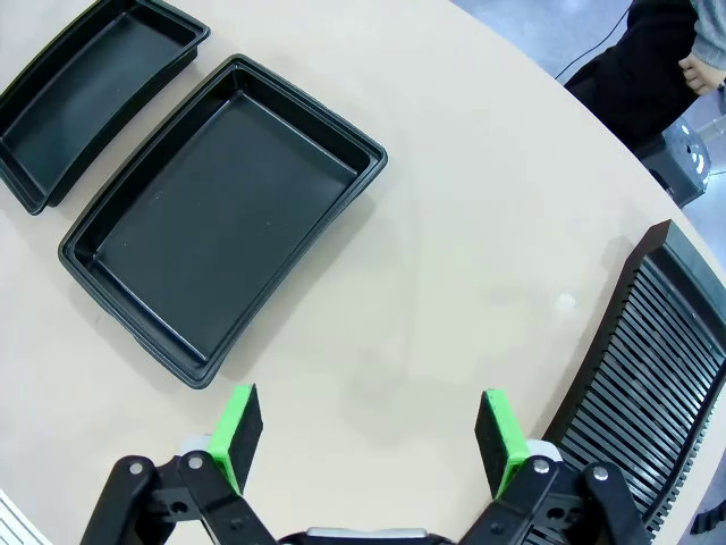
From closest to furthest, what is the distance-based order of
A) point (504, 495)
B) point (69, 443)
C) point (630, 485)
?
point (504, 495), point (69, 443), point (630, 485)

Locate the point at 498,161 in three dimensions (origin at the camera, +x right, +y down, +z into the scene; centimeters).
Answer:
(10.8, -9.7, 30.4)

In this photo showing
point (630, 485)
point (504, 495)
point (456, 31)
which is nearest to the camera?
point (504, 495)

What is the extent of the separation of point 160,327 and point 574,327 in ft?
1.00

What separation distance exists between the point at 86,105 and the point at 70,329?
0.18m

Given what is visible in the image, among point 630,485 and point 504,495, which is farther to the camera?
point 630,485

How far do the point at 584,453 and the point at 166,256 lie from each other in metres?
0.33

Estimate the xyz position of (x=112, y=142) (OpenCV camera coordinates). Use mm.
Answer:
(-192, -107, 257)

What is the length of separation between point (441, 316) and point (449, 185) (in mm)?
98

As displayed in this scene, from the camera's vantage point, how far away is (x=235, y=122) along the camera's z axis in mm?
272

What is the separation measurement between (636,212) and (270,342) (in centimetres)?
34.6

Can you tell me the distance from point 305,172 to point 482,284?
14.9cm

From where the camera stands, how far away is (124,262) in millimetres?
245

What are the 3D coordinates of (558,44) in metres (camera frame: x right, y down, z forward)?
(0.801, -0.976, 1.329)

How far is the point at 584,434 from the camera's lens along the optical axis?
0.26 metres

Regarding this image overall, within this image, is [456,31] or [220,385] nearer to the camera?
[220,385]

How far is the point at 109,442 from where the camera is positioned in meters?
0.22

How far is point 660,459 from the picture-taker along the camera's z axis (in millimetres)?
265

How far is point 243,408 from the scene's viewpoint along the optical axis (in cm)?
12.2

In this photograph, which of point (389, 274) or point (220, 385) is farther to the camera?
point (389, 274)

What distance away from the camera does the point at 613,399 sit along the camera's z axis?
265mm

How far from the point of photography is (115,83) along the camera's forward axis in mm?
262

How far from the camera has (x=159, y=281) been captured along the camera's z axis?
0.25 m
